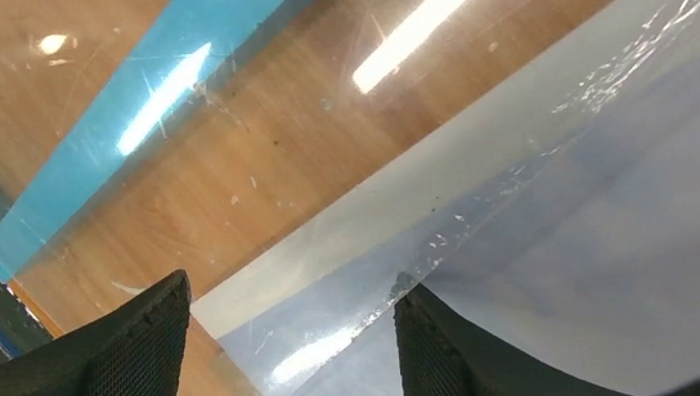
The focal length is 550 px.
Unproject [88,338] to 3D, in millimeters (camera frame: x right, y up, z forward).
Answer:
(-46, -25, 93)

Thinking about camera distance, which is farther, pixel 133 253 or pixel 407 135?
pixel 133 253

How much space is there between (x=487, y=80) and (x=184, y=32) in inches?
2.85

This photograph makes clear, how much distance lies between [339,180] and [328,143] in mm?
11

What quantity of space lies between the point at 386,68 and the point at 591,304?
0.075 m

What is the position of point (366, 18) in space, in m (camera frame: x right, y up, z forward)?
(0.004, 0.042, 0.131)

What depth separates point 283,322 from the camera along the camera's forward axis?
0.190 metres

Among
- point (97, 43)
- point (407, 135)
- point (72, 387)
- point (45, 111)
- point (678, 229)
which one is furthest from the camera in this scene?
point (45, 111)

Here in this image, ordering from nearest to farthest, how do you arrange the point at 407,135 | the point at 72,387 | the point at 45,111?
the point at 72,387
the point at 407,135
the point at 45,111

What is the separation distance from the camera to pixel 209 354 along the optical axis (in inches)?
8.69

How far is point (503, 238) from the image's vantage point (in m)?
0.139

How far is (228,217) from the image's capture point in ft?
0.613

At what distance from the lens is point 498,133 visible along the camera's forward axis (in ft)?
0.409

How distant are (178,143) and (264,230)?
0.134 feet

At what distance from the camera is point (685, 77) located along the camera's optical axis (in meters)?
0.107

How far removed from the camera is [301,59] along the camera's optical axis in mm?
145

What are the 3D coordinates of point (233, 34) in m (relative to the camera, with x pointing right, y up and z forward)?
(-0.027, 0.038, 0.127)

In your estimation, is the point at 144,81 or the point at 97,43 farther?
the point at 97,43

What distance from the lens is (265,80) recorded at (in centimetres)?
15.3

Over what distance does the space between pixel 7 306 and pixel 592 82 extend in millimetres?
338

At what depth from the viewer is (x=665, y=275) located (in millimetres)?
125

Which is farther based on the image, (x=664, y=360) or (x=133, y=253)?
(x=133, y=253)

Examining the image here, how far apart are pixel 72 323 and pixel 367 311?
19.3 centimetres
